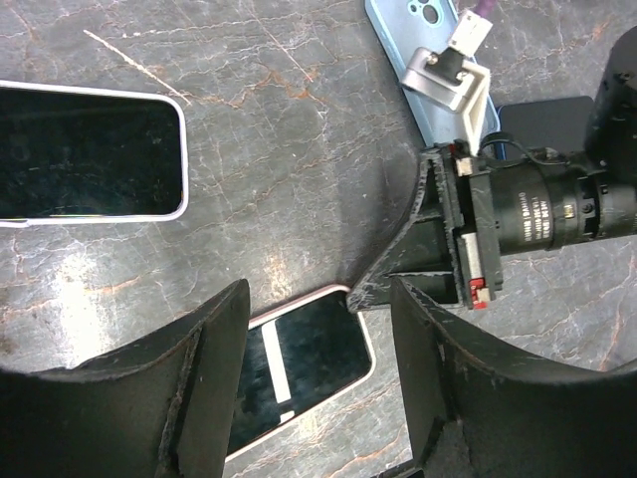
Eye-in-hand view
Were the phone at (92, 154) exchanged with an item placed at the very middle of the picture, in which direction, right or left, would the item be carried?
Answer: left
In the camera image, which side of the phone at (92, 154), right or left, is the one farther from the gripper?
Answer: left
